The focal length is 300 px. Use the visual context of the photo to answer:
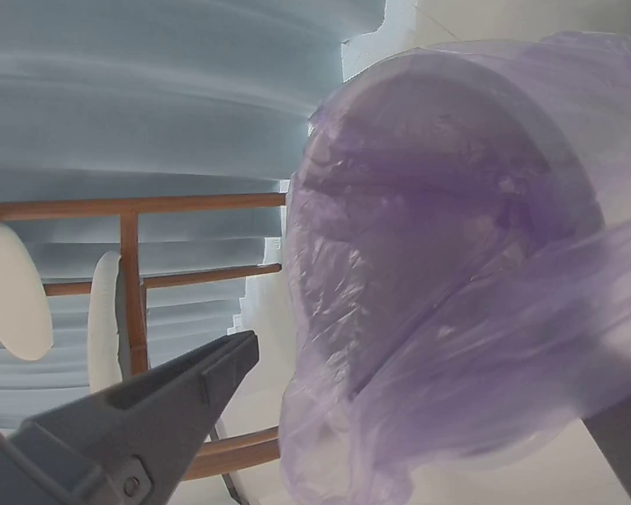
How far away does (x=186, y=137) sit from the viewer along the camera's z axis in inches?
20.85

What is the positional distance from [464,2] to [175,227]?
69.4 cm

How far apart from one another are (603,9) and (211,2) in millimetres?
524

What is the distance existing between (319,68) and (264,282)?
0.681 m

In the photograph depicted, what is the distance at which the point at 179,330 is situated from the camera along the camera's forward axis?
120.1 centimetres

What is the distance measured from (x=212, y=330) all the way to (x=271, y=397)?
0.377m

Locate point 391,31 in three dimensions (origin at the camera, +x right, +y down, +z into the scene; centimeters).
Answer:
(11.6, -38.2, 42.6)

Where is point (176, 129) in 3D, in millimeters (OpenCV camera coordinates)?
(-263, -209, 520)

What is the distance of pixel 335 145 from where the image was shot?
19.0 centimetres

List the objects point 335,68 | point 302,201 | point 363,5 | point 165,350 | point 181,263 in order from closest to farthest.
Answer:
point 302,201 → point 363,5 → point 335,68 → point 181,263 → point 165,350

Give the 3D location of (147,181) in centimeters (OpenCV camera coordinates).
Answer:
(-31.7, -11.7, 54.3)

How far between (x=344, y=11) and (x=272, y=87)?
16.6cm

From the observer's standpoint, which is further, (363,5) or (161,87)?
(161,87)

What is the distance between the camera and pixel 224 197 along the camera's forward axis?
531 mm

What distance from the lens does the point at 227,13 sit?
37.9cm

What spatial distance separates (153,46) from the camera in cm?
35.1

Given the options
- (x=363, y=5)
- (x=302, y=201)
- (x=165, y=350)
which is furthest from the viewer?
(x=165, y=350)

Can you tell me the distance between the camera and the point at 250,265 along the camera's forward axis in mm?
879

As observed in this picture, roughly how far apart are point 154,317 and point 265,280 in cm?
43.7

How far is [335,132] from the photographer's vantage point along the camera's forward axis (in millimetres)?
183

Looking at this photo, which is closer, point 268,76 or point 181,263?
point 268,76

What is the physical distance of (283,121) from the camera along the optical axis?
2.021 feet
